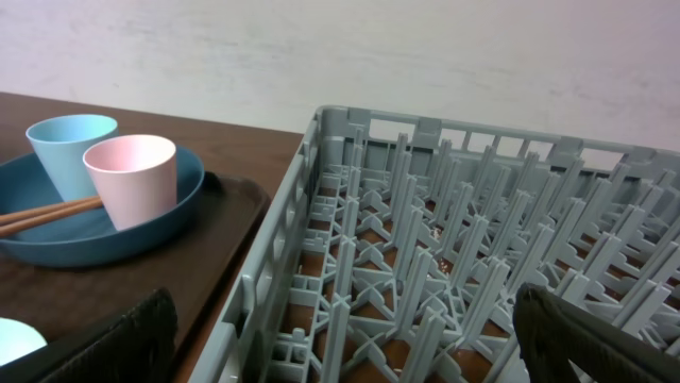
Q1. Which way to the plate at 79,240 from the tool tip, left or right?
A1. Left.

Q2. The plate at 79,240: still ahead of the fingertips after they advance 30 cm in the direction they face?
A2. Nope.

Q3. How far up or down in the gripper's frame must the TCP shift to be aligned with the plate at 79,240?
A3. 7.6 cm down.

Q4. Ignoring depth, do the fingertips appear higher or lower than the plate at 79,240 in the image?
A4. Lower.

